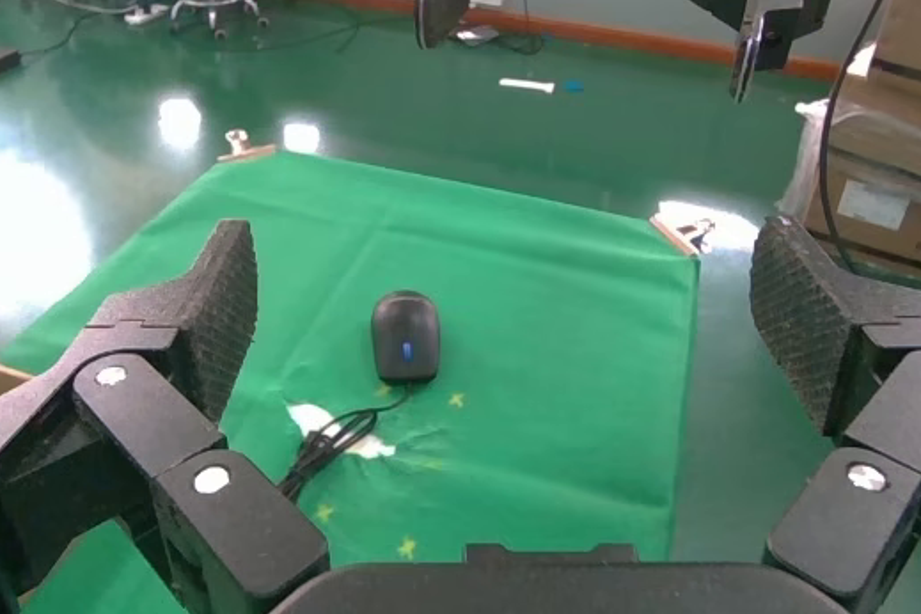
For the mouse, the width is 6.1 centimeters.
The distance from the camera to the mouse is 67.1 centimeters.
